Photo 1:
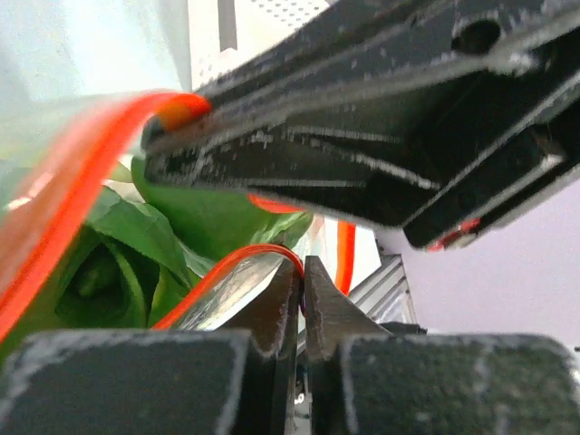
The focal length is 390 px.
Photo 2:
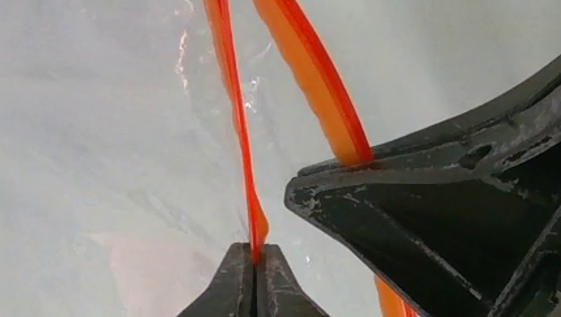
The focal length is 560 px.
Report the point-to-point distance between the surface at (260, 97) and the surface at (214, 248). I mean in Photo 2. 4.2 inches
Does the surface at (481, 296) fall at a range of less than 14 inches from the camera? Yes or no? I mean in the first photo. no
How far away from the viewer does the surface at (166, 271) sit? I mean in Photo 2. 13.9 inches
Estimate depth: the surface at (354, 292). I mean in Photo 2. 15.6 inches
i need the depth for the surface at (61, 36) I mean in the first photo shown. 13.2 inches
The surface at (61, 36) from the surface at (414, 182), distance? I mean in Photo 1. 13.8 inches
